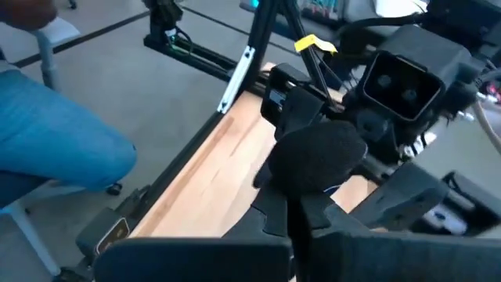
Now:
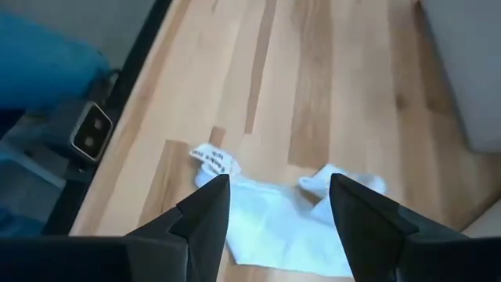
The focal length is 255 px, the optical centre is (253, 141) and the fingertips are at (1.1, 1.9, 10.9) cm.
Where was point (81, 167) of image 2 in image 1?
[89, 264]
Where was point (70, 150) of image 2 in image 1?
[92, 252]
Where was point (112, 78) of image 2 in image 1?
[141, 195]
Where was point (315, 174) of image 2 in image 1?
out of view
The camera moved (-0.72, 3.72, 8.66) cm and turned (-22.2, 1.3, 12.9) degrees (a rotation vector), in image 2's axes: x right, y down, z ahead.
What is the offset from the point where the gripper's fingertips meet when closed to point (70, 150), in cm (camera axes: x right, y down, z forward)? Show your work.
In image 1: (92, 252)
Lens distortion: small
Without the rotation = (92, 252) rotated by (22.2, -1.3, -12.9) degrees = (117, 178)
Disparity in x = 117 - 70 = 47 px
Pixels from centre = 117 - 253 = -136 px
Depth = (focal length * move right - pixels from centre * move ahead) / disparity = (255 * (-0.72) - (-136) * 8.66) / 47 = (-183.6 - (-1177.76)) / 47 = 994.16 / 47 = 21.2 cm
Right of the camera ~ -15.4 cm
Down from the camera ~ 0.7 cm
From the fingertips = (right, down, depth) - fingertips = (-15.4, 0.7, 21.2) - (1.1, 1.9, 10.9) = (-16.5, -1.2, 10.3) cm
Would the fingertips close on that exact spot? no
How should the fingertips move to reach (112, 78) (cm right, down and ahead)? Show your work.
In image 1: (141, 195)
Lens distortion: small
Without the rotation = (141, 195) rotated by (22.2, -1.3, -12.9) degrees = (140, 120)
Disparity in y = 120 - 78 = 42 px
Pixels from centre = 120 - 141 = -21 px
Depth = (focal length * move down - pixels from centre * move ahead) / disparity = (255 * 3.72 - (-21) * 8.66) / 42 = (948.6 - (-181.86)) / 42 = 1130.46 / 42 = 26.9 cm
Right of the camera ~ -15.1 cm
Down from the camera ~ -6.7 cm
From the fingertips = (right, down, depth) - fingertips = (-15.1, -6.7, 26.9) - (1.1, 1.9, 10.9) = (-16.2, -8.6, 16.0) cm
Would the fingertips close on that exact spot? no
